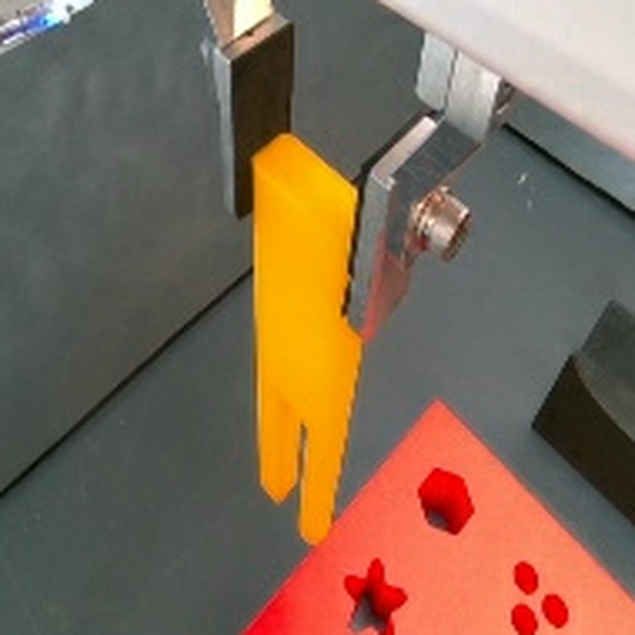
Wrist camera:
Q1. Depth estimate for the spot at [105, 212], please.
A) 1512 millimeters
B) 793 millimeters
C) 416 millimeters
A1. C

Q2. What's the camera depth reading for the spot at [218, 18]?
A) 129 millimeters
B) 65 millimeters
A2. A

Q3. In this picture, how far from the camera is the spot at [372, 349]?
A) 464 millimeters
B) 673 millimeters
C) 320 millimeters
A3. A

